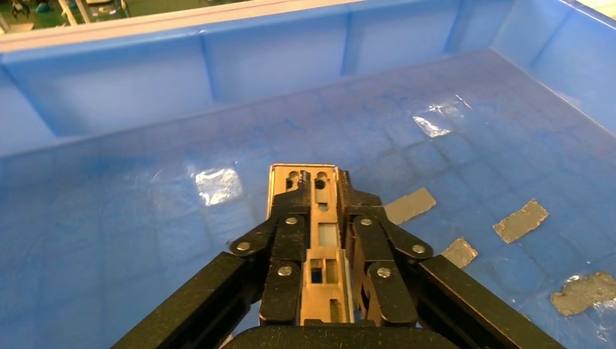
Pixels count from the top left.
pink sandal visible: No.
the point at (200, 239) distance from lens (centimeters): 19.9
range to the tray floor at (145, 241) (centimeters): 19.8
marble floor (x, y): Not in this picture.
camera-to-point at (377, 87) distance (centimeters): 30.0
